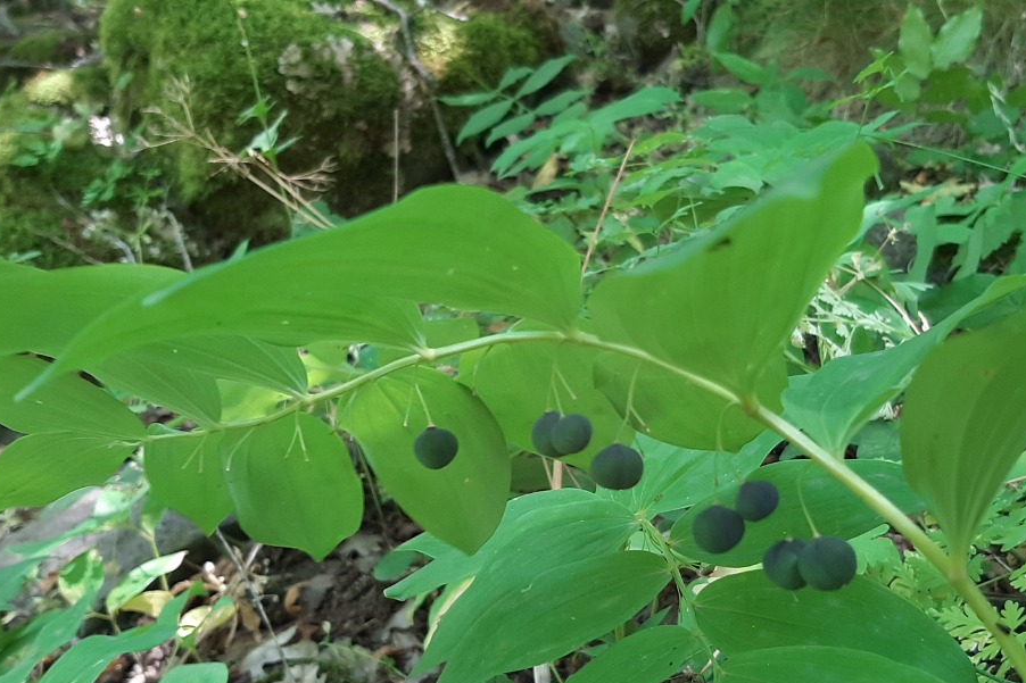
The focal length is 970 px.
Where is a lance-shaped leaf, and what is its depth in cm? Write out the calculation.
Location: (361, 281)
Edge pixels: (55, 364), (567, 247)
Apparent span = sqrt((567 - 55)**2 + (364 - 247)**2) = 525 px
Actual span ~ 10.0 cm
Depth = focal length * actual span / apparent span = 970 * 10.0 / 525 = 18.5 cm
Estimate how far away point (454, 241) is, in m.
0.183
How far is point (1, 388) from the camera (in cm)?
23.8
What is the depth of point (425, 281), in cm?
19.2
